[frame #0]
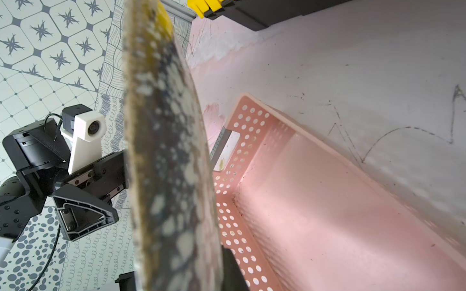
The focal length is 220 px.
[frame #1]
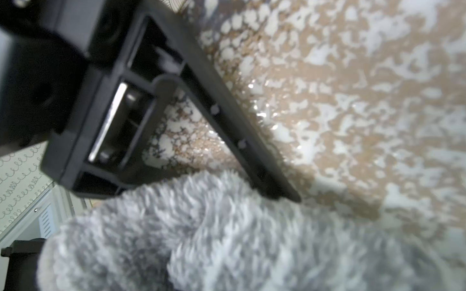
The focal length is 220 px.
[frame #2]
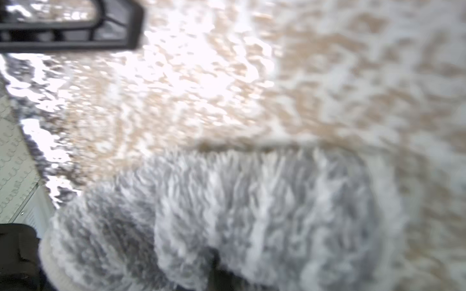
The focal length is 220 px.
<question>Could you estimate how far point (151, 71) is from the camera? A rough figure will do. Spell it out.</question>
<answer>three inches</answer>
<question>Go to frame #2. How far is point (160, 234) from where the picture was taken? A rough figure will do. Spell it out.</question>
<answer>three inches</answer>
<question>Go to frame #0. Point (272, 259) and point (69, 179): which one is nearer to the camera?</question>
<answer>point (69, 179)</answer>
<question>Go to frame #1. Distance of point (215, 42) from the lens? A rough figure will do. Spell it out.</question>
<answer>three inches</answer>
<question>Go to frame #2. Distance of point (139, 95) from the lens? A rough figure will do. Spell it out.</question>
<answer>three inches</answer>
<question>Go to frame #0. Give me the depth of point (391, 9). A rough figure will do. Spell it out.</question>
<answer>eleven inches</answer>
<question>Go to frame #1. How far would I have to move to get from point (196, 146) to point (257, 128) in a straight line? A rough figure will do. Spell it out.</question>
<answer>one inch</answer>
